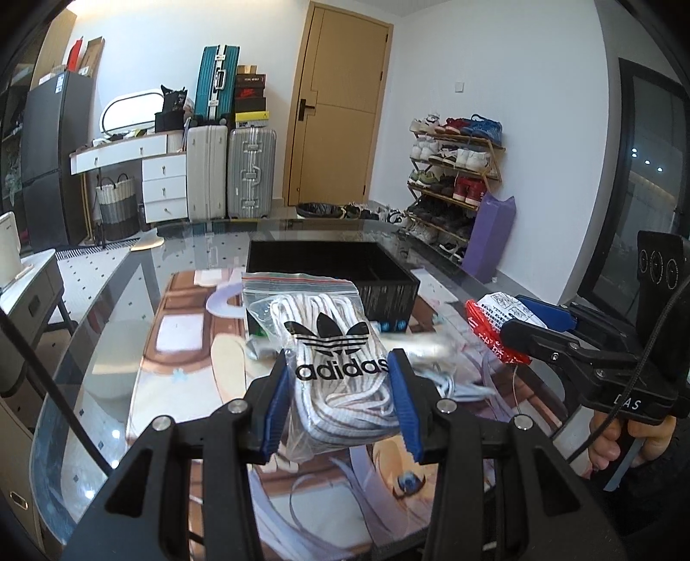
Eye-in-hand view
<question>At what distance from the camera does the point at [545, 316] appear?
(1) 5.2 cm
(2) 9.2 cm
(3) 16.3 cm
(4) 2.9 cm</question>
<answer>3</answer>
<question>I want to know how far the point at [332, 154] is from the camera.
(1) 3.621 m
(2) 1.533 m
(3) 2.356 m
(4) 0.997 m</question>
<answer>3</answer>
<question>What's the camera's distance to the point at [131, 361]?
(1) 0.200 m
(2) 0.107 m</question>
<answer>1</answer>
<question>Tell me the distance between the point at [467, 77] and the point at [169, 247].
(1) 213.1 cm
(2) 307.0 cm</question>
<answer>1</answer>
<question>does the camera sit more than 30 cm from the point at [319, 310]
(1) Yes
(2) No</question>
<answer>2</answer>
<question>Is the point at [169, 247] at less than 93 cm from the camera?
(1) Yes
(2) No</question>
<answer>1</answer>
